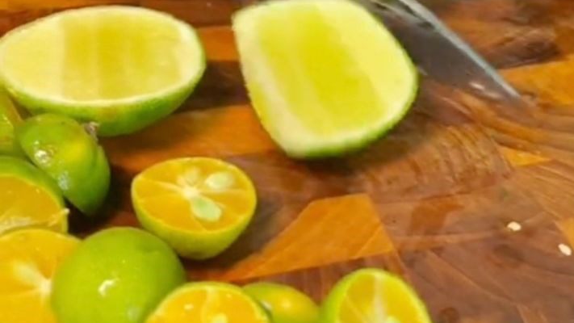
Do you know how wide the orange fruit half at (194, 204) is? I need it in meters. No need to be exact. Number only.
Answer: 0.03
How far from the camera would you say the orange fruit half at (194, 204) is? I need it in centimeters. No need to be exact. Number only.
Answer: 46
